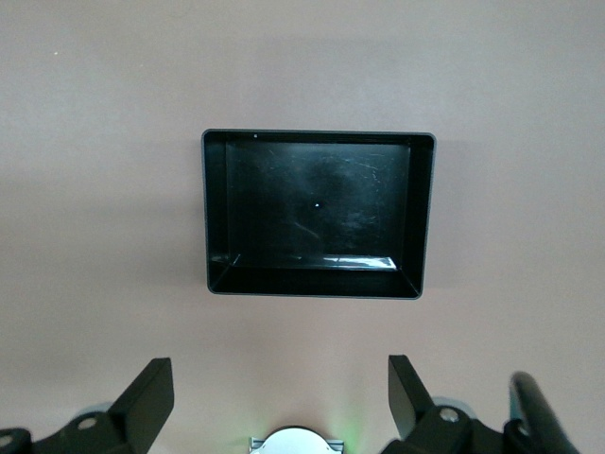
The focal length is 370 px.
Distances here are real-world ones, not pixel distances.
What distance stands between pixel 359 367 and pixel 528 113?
0.506 metres

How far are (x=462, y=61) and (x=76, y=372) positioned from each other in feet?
2.858

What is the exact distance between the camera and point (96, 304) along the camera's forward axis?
663 millimetres

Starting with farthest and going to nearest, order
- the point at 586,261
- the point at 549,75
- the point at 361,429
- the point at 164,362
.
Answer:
1. the point at 361,429
2. the point at 586,261
3. the point at 549,75
4. the point at 164,362

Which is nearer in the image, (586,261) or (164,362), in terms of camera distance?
(164,362)

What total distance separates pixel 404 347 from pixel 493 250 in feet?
0.749

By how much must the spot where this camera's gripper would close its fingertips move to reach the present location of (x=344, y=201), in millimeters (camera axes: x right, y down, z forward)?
(76, -103, 441)

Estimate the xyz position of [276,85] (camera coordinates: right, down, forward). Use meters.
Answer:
(-0.045, -0.225, 0.574)

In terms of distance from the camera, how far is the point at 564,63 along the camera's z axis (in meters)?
0.547

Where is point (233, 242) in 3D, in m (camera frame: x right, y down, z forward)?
(-0.121, 0.024, 0.627)

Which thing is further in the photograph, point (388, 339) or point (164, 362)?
point (388, 339)

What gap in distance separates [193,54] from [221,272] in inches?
13.67

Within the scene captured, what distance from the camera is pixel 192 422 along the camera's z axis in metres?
0.701

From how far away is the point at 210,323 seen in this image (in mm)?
659

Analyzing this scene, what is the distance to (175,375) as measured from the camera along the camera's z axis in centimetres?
68.3

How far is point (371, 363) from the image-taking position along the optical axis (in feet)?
2.160

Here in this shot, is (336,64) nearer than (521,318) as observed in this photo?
Yes

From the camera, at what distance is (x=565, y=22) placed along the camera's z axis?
53.5 centimetres

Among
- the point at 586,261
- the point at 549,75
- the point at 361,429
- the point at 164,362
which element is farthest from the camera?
the point at 361,429

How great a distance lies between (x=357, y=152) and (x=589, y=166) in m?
0.368

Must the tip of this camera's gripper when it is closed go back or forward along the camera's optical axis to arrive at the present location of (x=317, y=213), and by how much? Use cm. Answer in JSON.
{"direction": "forward", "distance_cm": 44.7}

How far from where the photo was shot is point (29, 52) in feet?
1.898

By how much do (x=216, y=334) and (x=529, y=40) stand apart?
0.698 metres

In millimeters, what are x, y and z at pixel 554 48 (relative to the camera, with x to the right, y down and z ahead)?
(374, -270, 544)

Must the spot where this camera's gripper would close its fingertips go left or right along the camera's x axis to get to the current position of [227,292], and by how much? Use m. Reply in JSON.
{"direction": "left", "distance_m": 0.103}

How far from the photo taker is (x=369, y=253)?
24.42 inches

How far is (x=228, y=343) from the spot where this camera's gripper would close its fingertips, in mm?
539
